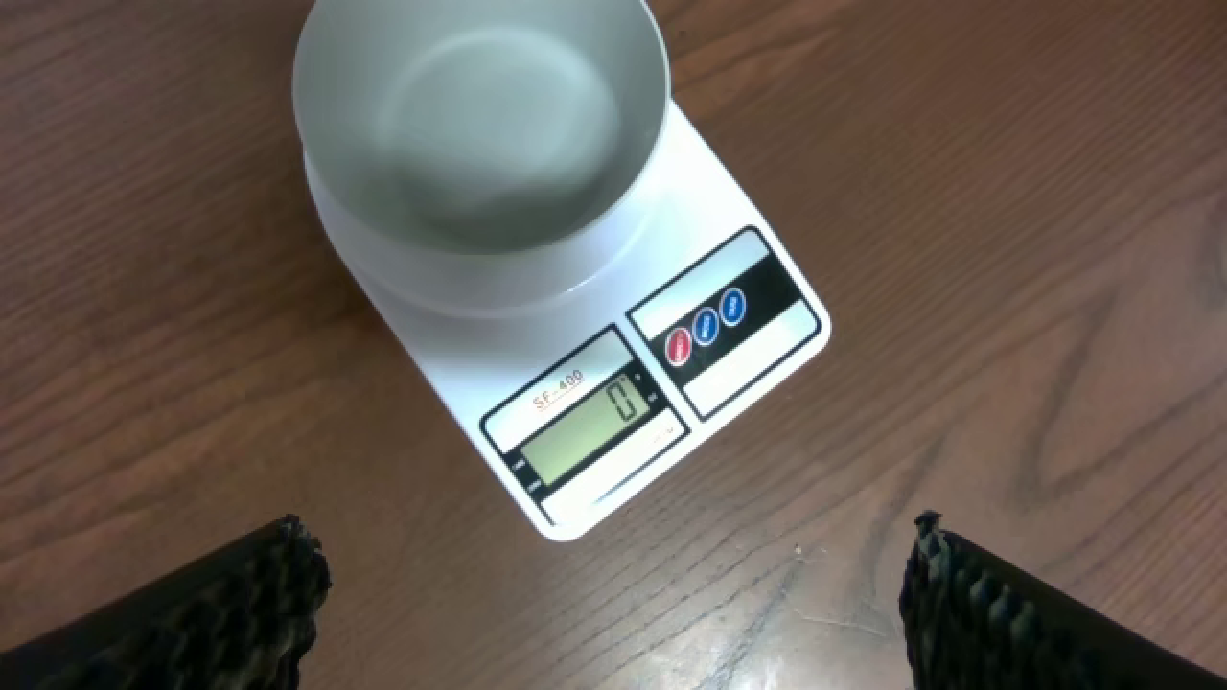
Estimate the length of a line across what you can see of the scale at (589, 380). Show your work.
True size ≈ 14.9 cm
Edges: (419, 366), (714, 155)
Size in pixels = √((714 - 419)² + (366 - 155)²) = 363 px
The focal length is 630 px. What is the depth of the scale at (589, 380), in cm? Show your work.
Distance from the camera = focal length × true size / size in pixels = 630 × 14.9 / 363 = 25.9 cm
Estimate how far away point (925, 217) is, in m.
0.29
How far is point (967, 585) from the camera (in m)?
0.08
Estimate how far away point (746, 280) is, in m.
0.26
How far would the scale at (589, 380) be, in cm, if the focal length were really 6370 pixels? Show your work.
Distance from the camera = focal length × true size / size in pixels = 6370 × 14.9 / 363 = 261.5 cm
